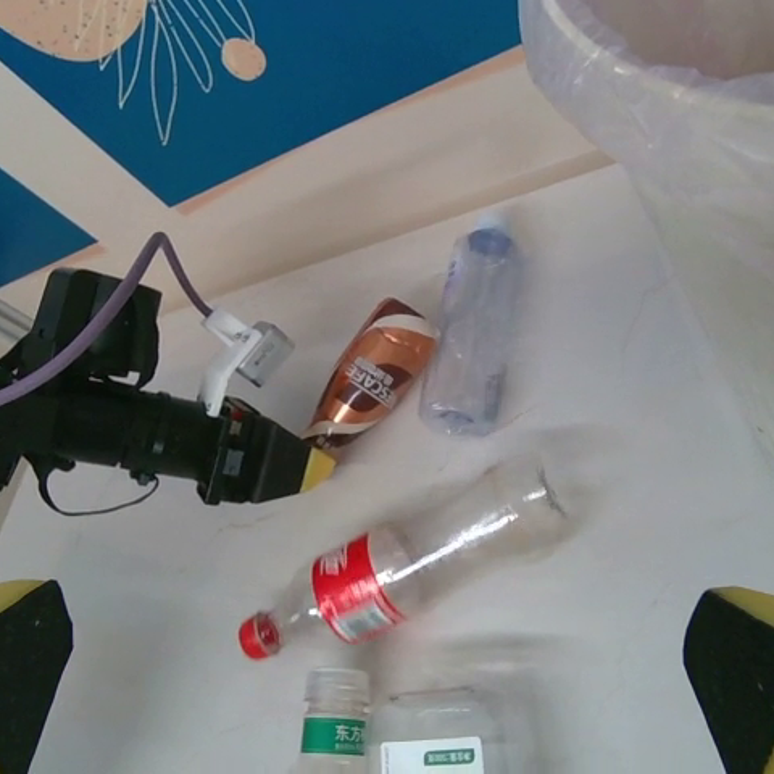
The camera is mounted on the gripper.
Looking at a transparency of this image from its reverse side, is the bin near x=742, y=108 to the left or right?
left
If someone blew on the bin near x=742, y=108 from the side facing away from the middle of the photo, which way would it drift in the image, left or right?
left
